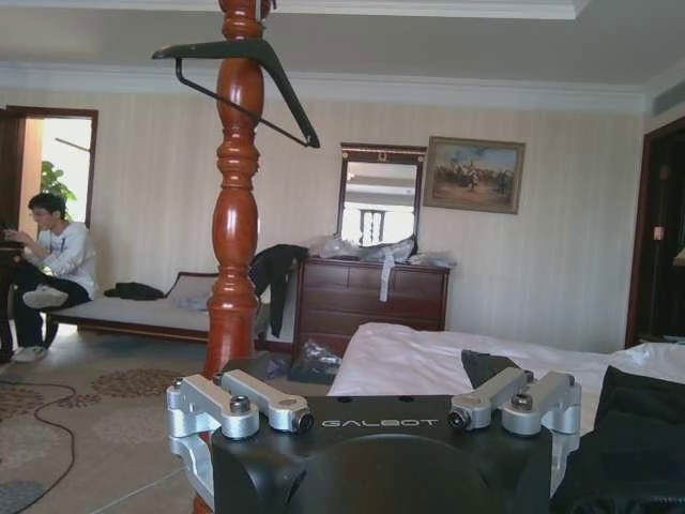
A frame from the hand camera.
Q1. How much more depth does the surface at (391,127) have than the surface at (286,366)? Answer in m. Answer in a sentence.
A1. The difference in camera distance, the surface at (391,127) minus the surface at (286,366), is 0.54 m.

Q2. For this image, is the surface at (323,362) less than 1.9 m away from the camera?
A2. Nope.

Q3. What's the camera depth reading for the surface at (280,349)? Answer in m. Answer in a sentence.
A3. The surface at (280,349) is at a depth of 3.53 m.

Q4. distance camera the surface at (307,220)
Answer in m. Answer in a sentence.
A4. Relative to the camera, the surface at (307,220) sits at a depth of 3.82 m.

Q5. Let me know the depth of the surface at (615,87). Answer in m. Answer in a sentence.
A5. Relative to the camera, the surface at (615,87) sits at a depth of 3.53 m.

